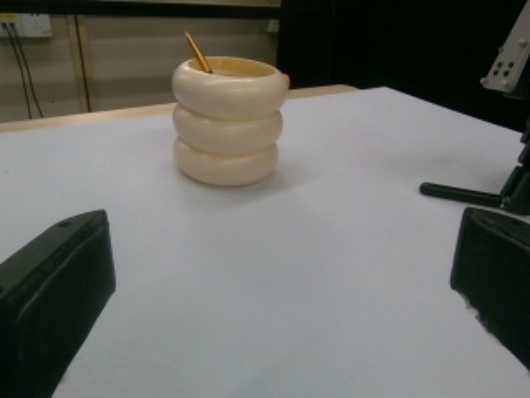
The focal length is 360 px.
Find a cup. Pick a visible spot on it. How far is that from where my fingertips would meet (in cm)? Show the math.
Where the fingertips would meet: pixel (277, 222), depth: about 11.4 cm
Cup: pixel (227, 120), depth: about 29.6 cm
Ahead = object depth - fingertip depth = 29.6 - 11.4 = 18.2 cm
Right of the fingertips: about -2.6 cm
Down from the fingertips: about -7.2 cm
Distance = sqrt(ahead^2 + right^2 + down^2) = sqrt(18.2^2 + (-2.6)^2 + (-7.2)^2) = 19.7 cm
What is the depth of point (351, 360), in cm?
19.2
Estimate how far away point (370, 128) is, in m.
0.505
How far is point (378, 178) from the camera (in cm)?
37.6
